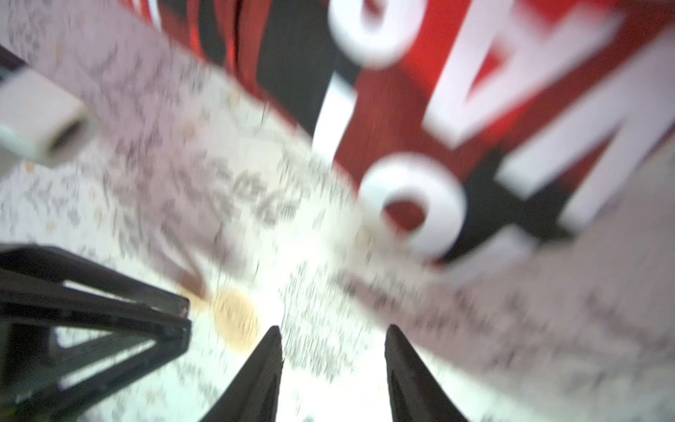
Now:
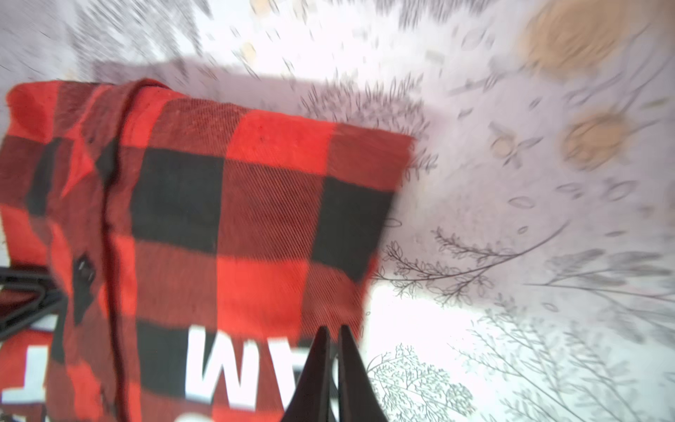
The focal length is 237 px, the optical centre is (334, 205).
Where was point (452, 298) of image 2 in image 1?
[582, 388]
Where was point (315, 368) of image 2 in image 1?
on the gripper
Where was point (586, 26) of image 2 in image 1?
out of view
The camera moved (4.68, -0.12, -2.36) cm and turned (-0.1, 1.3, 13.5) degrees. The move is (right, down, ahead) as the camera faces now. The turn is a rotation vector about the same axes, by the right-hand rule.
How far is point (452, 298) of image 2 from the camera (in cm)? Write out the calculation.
Match in image 1: (582, 388)
Lens distortion: small, but non-square pixels can throw off triangulation
Depth ≈ 11.6 cm
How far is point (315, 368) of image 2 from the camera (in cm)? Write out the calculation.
Match in image 1: it moves with the camera, so can't triangulate
Depth ≈ 7.1 cm
